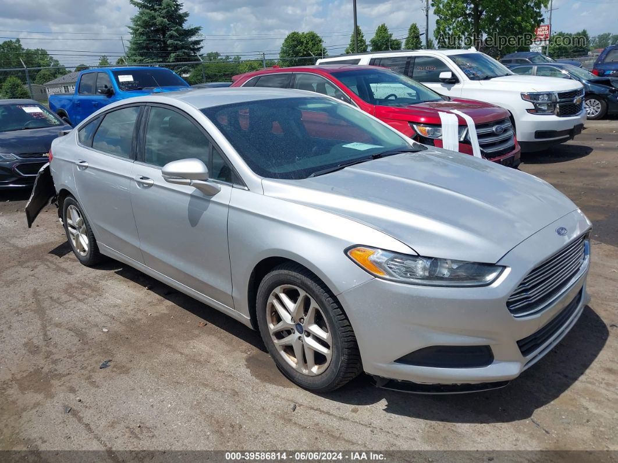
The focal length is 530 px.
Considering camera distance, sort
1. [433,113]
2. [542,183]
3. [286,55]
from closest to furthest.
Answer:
[542,183] < [433,113] < [286,55]

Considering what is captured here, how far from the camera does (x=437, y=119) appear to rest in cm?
664

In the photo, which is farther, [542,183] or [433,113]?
[433,113]

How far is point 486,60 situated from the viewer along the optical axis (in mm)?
10281

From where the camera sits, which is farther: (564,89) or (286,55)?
(286,55)

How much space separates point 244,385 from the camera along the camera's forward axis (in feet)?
10.8

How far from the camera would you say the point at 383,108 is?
7109 mm

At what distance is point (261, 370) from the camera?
3438 millimetres

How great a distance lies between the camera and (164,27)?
33.2 meters

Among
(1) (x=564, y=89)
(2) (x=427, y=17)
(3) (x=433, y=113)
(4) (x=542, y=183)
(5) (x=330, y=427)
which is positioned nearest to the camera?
(5) (x=330, y=427)

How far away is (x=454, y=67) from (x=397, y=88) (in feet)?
8.29

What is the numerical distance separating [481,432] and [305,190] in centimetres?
159

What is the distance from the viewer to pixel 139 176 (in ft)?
13.3

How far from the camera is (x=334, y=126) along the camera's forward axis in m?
4.11

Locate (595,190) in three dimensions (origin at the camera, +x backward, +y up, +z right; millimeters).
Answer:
(-7098, 543, 3812)

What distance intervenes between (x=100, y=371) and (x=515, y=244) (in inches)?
108

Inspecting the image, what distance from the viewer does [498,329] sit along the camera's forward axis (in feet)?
8.33

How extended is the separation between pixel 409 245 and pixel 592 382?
1462 mm

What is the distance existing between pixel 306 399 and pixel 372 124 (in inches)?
90.6

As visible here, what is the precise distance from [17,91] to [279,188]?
66.8ft

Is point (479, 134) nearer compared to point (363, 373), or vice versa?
point (363, 373)

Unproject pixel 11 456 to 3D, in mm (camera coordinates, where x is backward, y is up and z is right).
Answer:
(-2824, -1191, -1579)

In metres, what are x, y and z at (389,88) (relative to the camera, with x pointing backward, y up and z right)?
(-7.55, 2.02, 1.14)
